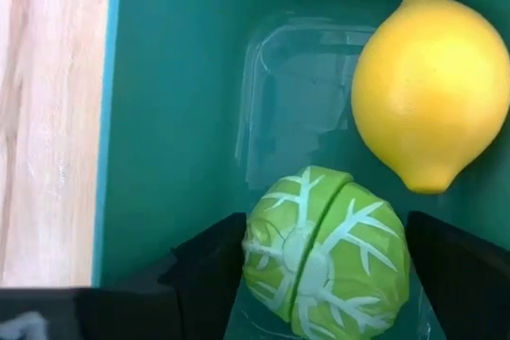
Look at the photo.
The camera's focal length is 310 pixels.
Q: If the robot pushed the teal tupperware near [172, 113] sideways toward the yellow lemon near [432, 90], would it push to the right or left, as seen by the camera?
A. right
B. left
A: A
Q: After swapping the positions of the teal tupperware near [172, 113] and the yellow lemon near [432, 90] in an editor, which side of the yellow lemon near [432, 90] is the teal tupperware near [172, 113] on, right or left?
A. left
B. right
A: B
